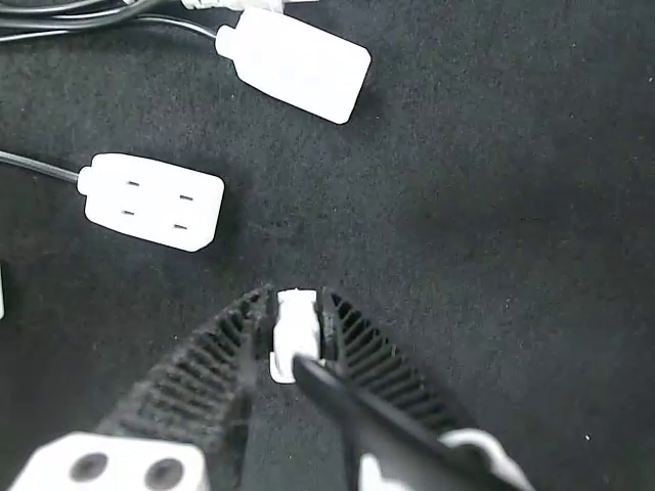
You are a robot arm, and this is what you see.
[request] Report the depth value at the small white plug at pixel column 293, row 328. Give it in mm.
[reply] 120
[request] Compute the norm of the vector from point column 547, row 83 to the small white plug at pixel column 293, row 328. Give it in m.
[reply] 0.152
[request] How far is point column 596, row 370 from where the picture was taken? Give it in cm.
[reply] 21.6
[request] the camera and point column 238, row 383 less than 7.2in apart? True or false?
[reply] true
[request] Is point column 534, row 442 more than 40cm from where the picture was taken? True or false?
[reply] false
